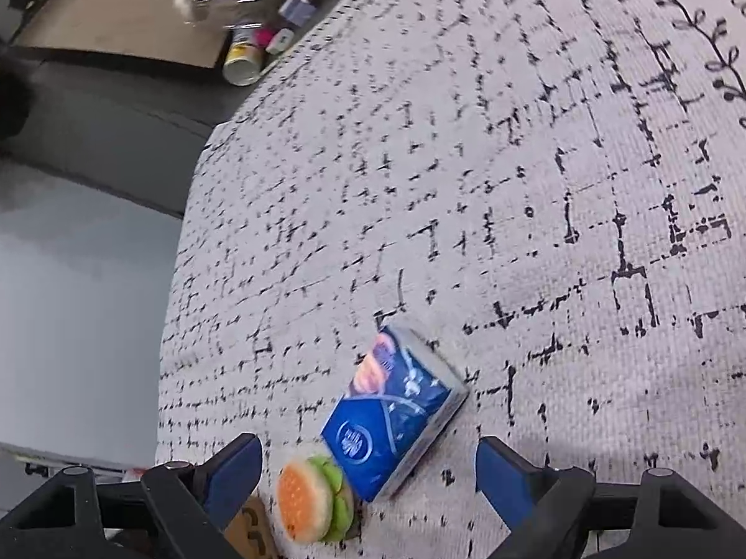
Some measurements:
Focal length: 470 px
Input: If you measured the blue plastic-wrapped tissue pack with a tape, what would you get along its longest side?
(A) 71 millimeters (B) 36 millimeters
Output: A
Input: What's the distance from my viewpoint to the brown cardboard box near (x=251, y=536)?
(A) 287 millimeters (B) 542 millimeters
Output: A
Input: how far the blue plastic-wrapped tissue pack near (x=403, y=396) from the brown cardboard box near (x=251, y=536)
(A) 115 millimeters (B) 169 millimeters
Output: B
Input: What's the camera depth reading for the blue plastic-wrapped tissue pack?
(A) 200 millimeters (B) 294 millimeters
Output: A
